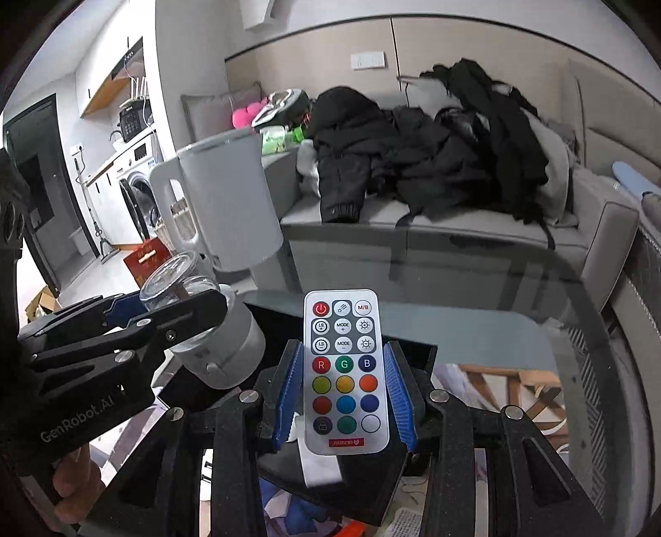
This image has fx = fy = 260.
Relative to the point at (180, 376), how far back does the point at (466, 146) sit?
A) 25.7 cm B) 42.2 cm C) 15.7 cm
=> B) 42.2 cm
From the point at (180, 376), how far is the point at (336, 311)?
A) 13.5 cm B) 9.5 cm C) 6.8 cm D) 4.8 cm
=> A) 13.5 cm
Looking at this photo, what's the depth of the point at (223, 158)?
A) 31.2 cm B) 8.6 cm C) 13.2 cm D) 20.3 cm
=> A) 31.2 cm
Camera distance of the point at (270, 325)?
A) 35.4 cm B) 20.6 cm C) 12.0 cm D) 60.8 cm
=> B) 20.6 cm
So is the point at (448, 169) further from the camera than 100 cm, would you say?
A) No B) Yes
=> A) No
Hey, which is nearer the camera, the point at (336, 311) or the point at (418, 282)?
A) the point at (336, 311) B) the point at (418, 282)
=> A) the point at (336, 311)
Estimate how far the point at (448, 169) lies from the point at (223, 158) in the physical scene.
A) 56.0 cm B) 16.2 cm C) 37.0 cm D) 24.5 cm
=> A) 56.0 cm
